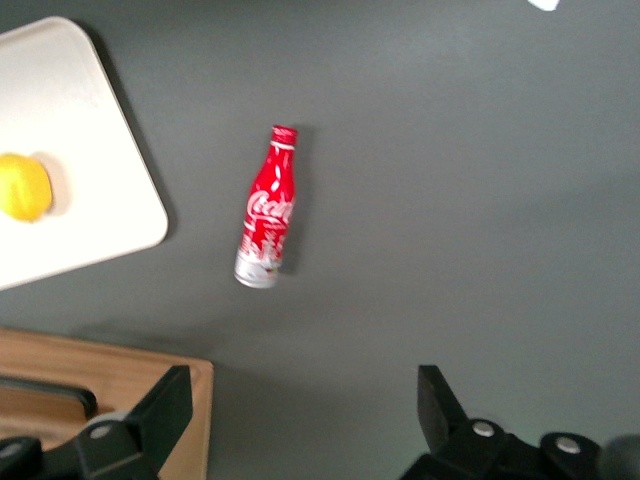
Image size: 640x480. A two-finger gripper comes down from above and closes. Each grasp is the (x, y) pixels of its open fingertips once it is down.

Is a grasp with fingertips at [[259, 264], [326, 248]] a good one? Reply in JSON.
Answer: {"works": false, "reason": "finger_hits_object"}

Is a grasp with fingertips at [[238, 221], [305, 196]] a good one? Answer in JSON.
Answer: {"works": true}

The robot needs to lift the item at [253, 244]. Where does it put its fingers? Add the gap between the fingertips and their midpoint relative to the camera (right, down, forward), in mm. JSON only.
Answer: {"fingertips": [[242, 199], [301, 214]], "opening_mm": 71, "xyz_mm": [-62, -39, 452]}

